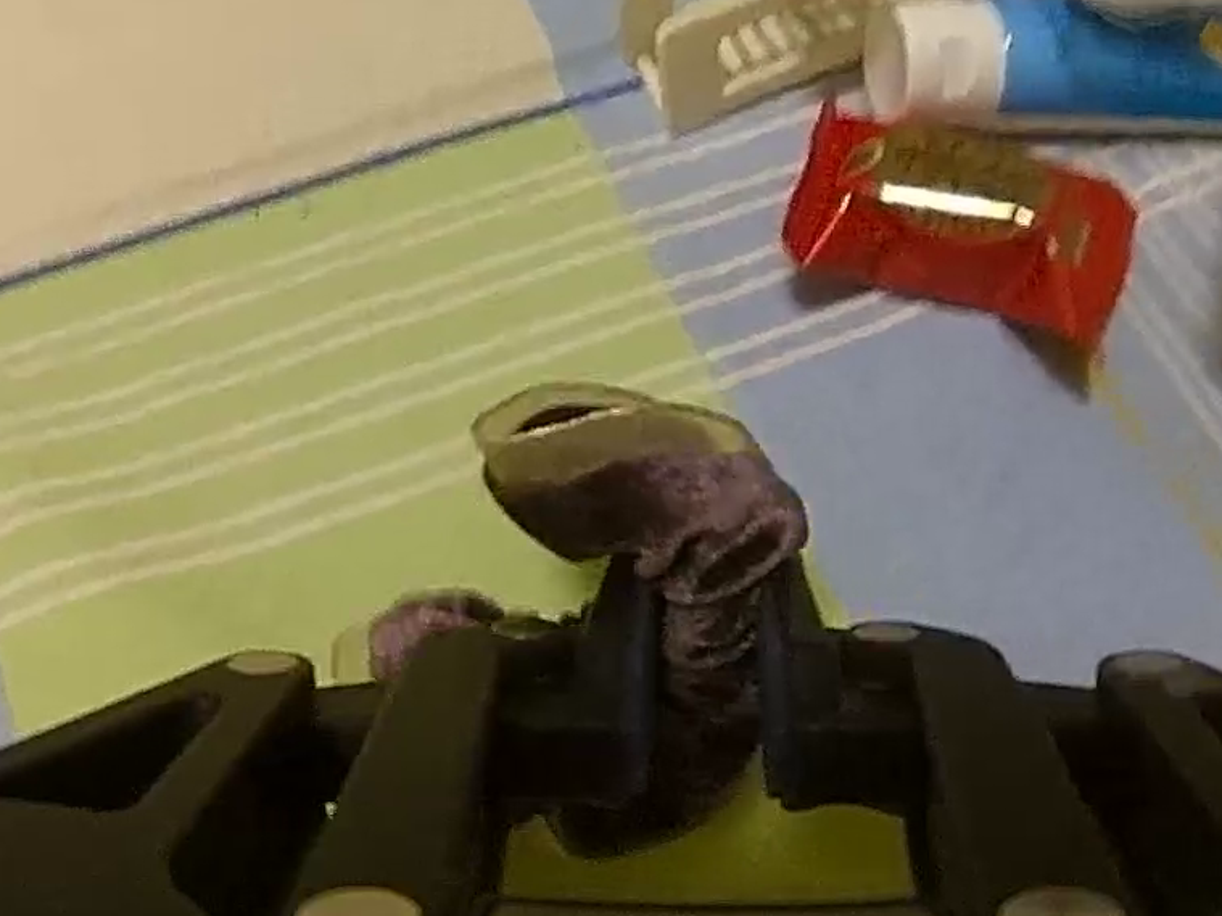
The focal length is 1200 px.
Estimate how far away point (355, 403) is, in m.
0.216
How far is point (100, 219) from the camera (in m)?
0.231
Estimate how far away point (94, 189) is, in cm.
23.4
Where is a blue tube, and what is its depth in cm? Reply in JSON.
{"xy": [1036, 63], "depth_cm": 24.5}
